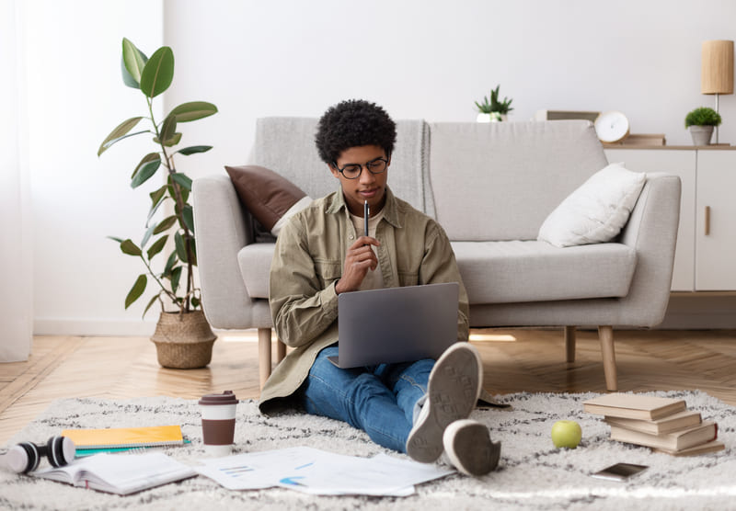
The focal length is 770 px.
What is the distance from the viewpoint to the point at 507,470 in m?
1.64

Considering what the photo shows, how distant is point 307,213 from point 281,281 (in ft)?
0.71

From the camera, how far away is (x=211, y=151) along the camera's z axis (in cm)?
392

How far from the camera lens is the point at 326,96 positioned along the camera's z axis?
13.0ft

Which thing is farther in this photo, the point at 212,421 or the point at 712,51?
the point at 712,51

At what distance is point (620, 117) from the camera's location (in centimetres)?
388

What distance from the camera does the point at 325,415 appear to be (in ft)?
6.91

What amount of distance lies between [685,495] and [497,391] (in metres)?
1.11

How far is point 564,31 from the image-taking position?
13.3 ft

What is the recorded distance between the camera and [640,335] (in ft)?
12.9

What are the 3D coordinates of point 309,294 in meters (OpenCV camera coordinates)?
(-0.16, 0.11, 2.08)

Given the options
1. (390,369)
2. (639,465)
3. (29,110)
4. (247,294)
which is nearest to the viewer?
(639,465)

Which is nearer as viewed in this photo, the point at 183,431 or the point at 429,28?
the point at 183,431

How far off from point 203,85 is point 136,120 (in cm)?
102

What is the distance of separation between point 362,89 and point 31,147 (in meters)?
1.67

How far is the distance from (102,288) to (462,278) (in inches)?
83.8

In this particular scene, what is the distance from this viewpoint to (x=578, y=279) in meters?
2.50

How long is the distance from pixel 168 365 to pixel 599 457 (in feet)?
6.07

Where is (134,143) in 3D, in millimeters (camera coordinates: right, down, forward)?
(-1153, -553, 3818)

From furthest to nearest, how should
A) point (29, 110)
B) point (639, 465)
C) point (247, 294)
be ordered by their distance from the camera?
point (29, 110) → point (247, 294) → point (639, 465)

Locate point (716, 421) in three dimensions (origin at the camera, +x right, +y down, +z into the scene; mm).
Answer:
(939, 448, 2082)

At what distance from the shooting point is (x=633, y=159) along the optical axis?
3.71m
